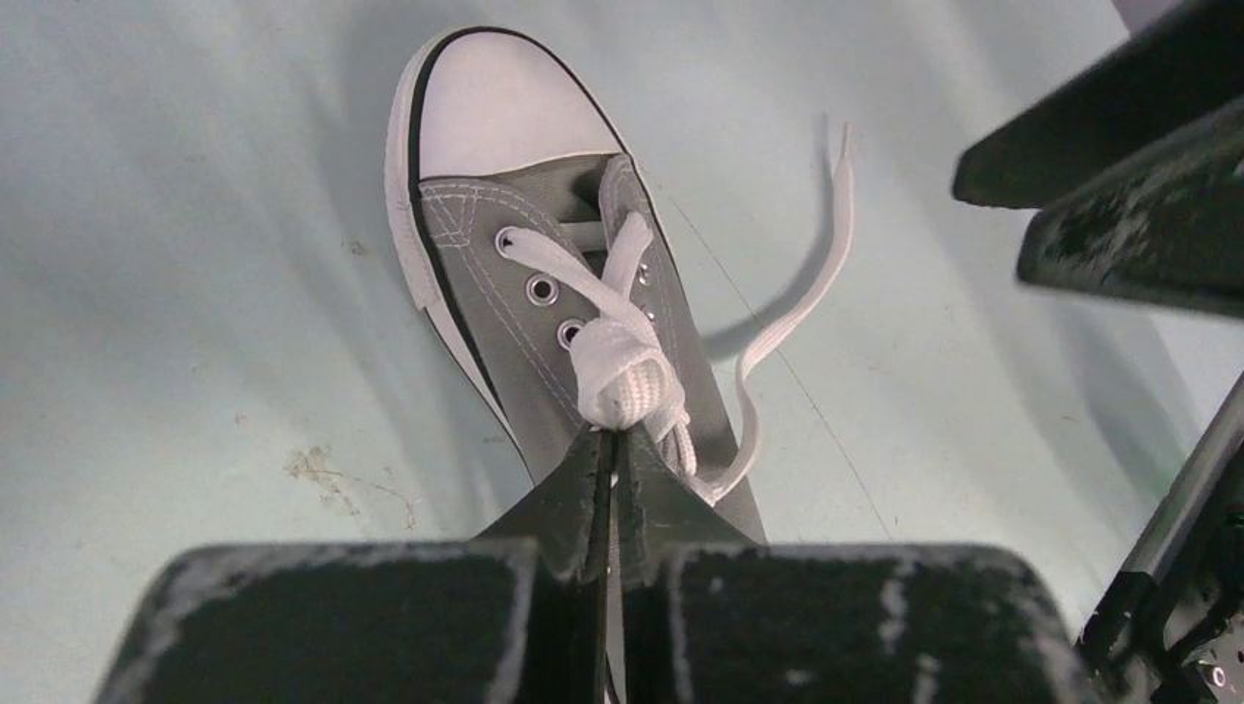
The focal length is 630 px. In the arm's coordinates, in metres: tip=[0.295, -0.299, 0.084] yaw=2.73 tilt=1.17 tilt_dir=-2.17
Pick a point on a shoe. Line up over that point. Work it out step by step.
Shoe: at (533, 248)
Spot straight below the gripper: (616, 428)
Gap right in the image: about -0.016 m
Gap up in the image: about 0.052 m
Image right, in the arm's axes = (cos(yaw), sin(yaw)) = (cos(2.73), sin(2.73)) = (-0.916, 0.400)
Image up, in the arm's axes = (-sin(yaw), cos(yaw)) = (-0.400, -0.916)
Move = gap right * image right + gap up * image up = -0.016 * (-0.916, 0.400) + 0.052 * (-0.400, -0.916) = (-0.006, -0.054) m
New position = tip + move = (0.295, -0.299) + (-0.006, -0.054) = (0.289, -0.353) m
Distance to move = sqrt((-0.006)^2 + (-0.054)^2) = 0.054 m
Lined up already (within 0.02 m)? 0.054 >= 0.02, so no
